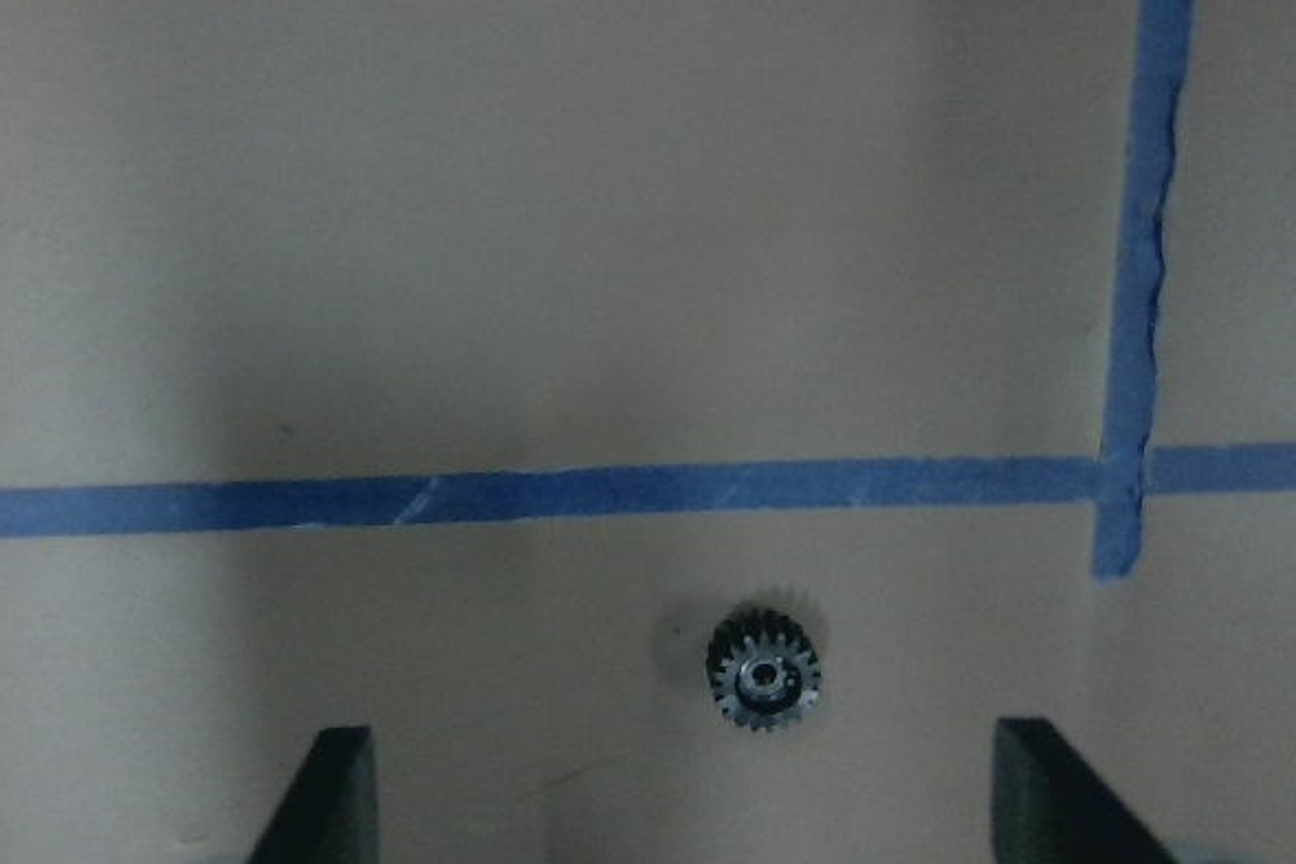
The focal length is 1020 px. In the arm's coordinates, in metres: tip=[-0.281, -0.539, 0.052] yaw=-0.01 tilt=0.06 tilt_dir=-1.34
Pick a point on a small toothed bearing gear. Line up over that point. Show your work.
Small toothed bearing gear: pixel (760, 662)
Spot straight below the gripper: (657, 623)
Gap right in the picture: about 0.020 m
Gap up in the picture: about -0.006 m
Picture right, in the arm's axes = (cos(yaw), sin(yaw)) = (cos(-0.01), sin(-0.01)) = (1.000, -0.010)
Picture up, in the arm's axes = (-sin(yaw), cos(yaw)) = (0.010, 1.000)
Move = gap right * picture right + gap up * picture up = 0.020 * (1.000, -0.010) + (-0.006) * (0.010, 1.000) = (0.020, -0.006) m
Goal = tip + move = (-0.281, -0.539) + (0.020, -0.006) = (-0.261, -0.545) m
Distance to move = sqrt(0.020^2 + (-0.006)^2) = 0.021 m
Already lined up (within 0.02 m)? 0.021 >= 0.02, so no
